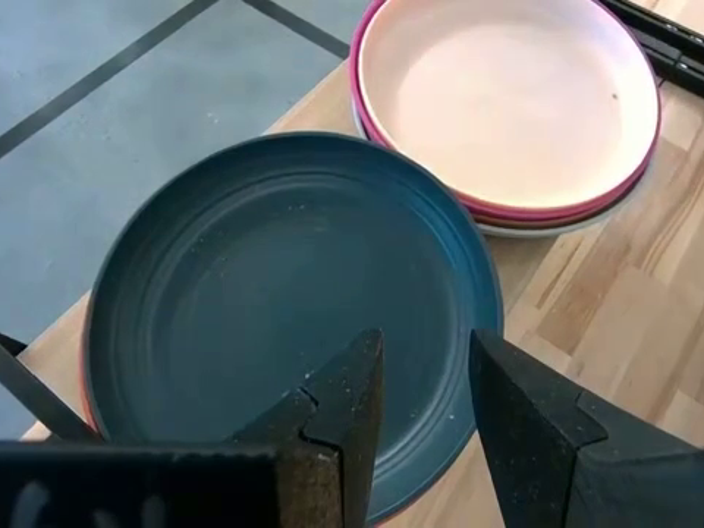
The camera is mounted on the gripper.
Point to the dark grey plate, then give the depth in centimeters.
(283,294), 25.0 centimetres
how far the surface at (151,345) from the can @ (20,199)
Not found
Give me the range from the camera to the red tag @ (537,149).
Red tag not found
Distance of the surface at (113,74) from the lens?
175.7 centimetres
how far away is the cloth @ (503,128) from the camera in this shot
Not in view
